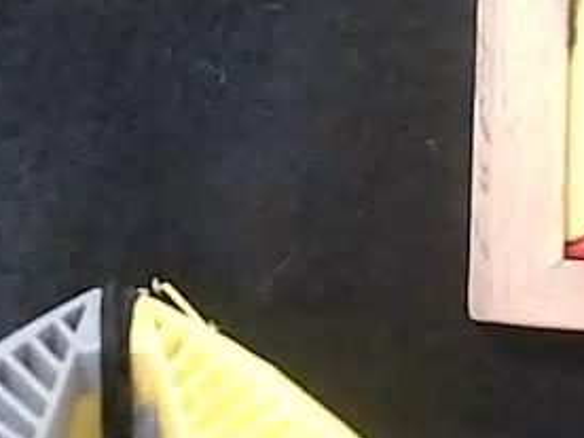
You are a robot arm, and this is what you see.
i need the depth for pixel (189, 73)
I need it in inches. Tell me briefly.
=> Pixel (189, 73) appears at a camera distance of 5.5 inches.
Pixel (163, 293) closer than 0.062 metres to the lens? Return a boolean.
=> false
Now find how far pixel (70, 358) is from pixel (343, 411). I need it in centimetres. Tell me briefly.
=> In the real scene, pixel (343, 411) and pixel (70, 358) are separated by 4.5 centimetres, point to point.
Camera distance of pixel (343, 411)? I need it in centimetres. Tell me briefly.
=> The distance between the lens and pixel (343, 411) is 14.2 centimetres.
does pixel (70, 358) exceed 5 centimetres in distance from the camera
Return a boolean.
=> true
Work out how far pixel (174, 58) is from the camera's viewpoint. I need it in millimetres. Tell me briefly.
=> Pixel (174, 58) is at a depth of 140 millimetres.
